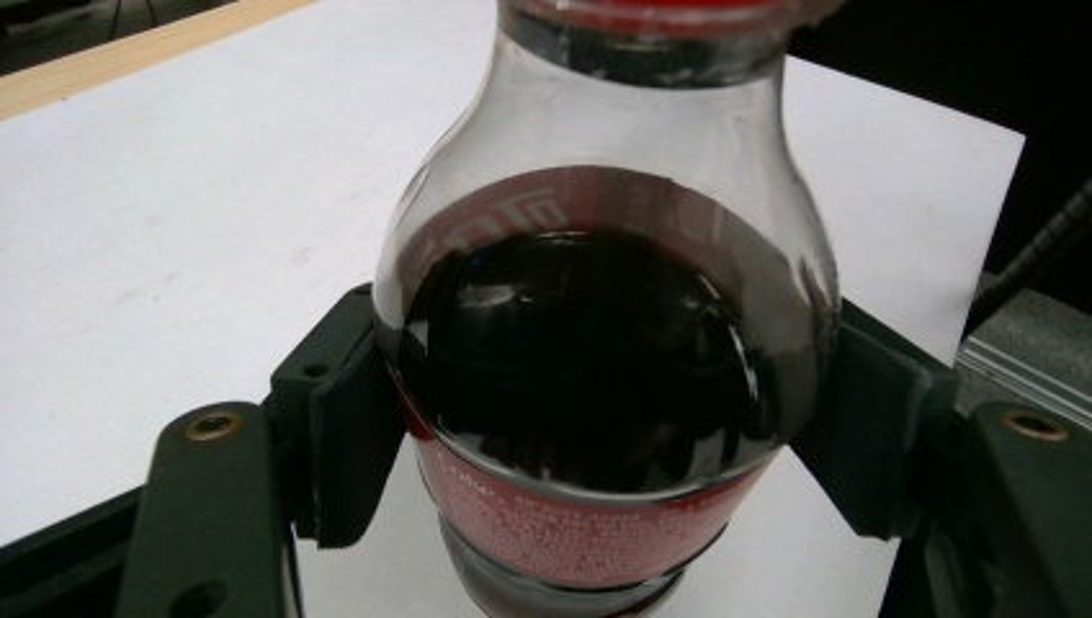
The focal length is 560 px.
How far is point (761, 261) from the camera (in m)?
0.07
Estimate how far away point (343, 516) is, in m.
0.08
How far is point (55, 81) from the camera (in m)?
0.39
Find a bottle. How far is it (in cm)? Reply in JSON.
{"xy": [609, 284], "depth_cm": 6.5}
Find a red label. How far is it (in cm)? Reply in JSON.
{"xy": [578, 542], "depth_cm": 7.8}
